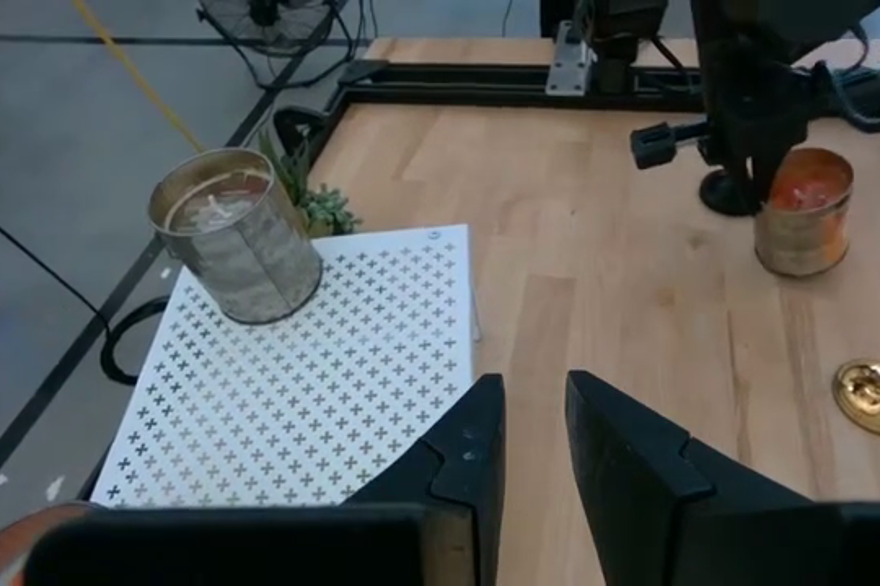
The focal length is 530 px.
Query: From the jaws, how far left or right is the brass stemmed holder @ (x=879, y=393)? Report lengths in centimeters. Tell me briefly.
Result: Estimate: 30.3cm to the right.
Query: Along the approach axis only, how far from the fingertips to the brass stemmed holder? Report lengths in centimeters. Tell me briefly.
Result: Roughly 26.6cm ahead of the tips.
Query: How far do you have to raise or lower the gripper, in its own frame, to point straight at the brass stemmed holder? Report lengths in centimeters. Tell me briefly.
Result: Looks like 15.6cm down.
